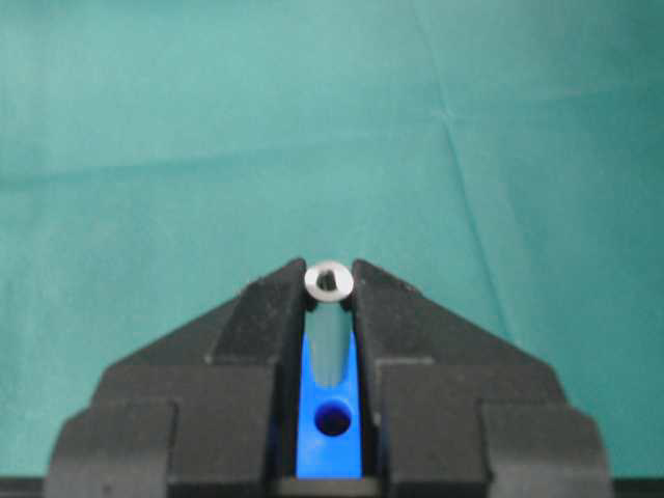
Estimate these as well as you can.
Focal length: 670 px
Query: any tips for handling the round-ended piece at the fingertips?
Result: grip it firmly and keep it straight
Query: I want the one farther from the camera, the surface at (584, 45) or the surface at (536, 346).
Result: the surface at (584, 45)
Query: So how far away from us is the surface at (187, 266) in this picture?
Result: approximately 12.8 inches
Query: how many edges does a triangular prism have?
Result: nine
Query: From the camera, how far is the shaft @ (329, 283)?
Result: approximately 5.6 inches
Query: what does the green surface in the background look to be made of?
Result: It looks like fabric, since it has soft fold creases.
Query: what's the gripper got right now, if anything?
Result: It seems to be holding a slim cylindrical piece with a pale round end between its dark fingers.
